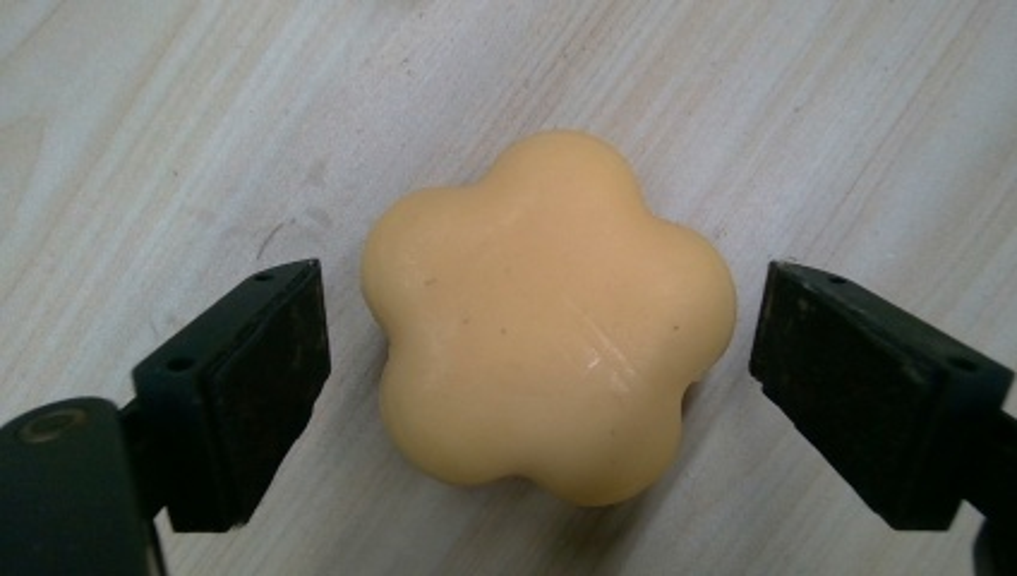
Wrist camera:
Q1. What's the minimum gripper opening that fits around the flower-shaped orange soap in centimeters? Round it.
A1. 6cm

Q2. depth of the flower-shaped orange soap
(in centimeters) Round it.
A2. 8cm

